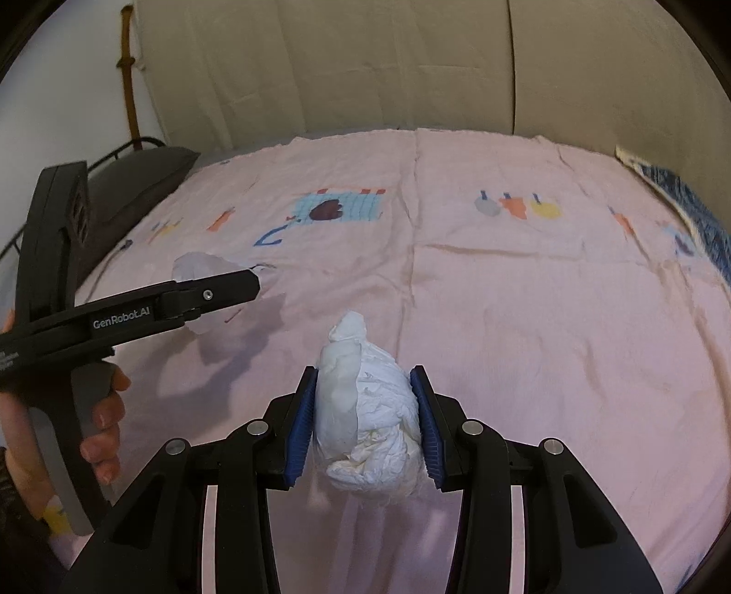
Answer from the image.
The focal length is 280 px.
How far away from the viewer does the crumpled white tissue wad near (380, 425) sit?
8.4 centimeters

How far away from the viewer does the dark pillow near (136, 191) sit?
47.3 centimeters

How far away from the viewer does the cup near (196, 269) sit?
16.0 centimeters

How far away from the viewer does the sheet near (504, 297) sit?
20.1 centimeters

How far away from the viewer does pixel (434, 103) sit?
58.2 centimeters

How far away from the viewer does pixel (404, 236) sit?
27.2 centimeters

